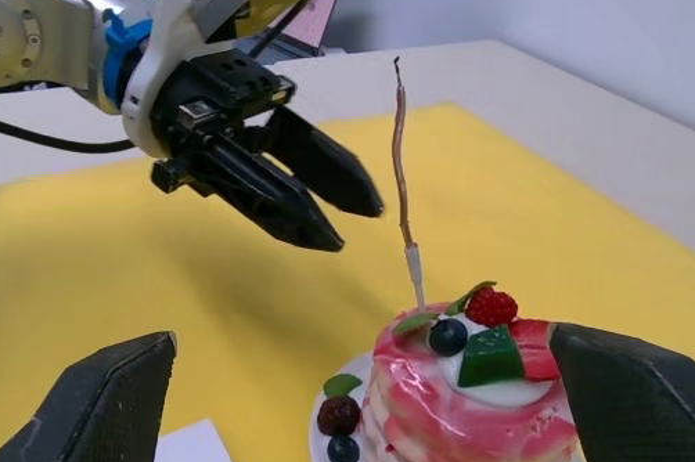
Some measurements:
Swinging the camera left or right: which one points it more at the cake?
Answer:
right
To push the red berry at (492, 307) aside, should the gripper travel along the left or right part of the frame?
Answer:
right
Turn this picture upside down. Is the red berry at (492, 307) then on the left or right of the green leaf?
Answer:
left
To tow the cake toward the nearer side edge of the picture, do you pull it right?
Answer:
yes
